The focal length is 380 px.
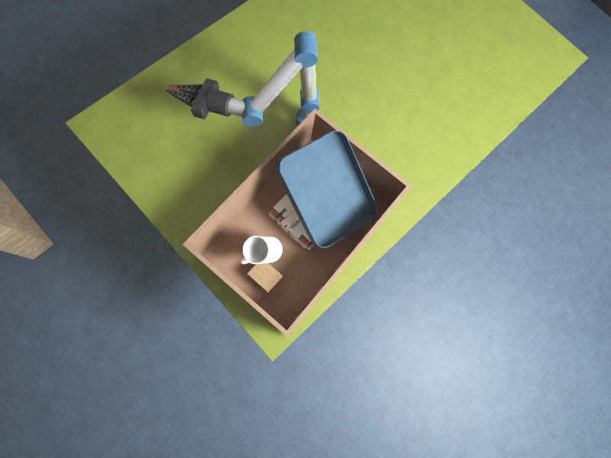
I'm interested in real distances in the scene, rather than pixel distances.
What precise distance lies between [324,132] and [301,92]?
5.94 inches

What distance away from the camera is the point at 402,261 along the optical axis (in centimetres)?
200.8

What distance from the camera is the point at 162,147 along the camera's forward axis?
1354 millimetres

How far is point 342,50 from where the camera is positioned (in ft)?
4.960

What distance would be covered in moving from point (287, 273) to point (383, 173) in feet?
1.493

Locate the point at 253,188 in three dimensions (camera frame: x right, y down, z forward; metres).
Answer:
(-0.169, -0.134, 1.254)

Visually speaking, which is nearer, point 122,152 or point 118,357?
point 122,152

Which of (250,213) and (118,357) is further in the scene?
(118,357)

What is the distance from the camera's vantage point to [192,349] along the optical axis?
182.1cm

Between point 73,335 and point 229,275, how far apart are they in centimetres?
105.0

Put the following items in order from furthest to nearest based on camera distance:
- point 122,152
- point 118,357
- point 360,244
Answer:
1. point 118,357
2. point 122,152
3. point 360,244

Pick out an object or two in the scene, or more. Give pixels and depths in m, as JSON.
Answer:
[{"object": "box", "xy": [265, 276], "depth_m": 1.218}, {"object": "tray", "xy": [327, 188], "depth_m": 1.217}, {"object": "mug", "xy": [260, 249], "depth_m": 1.230}]

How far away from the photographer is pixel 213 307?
187.6cm

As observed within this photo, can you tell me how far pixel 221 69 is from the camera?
4.752ft

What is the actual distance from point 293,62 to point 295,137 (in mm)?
248

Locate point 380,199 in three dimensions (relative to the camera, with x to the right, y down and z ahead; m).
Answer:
(0.268, -0.105, 1.367)

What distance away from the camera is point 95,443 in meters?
1.694

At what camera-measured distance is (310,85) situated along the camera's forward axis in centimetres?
117.8
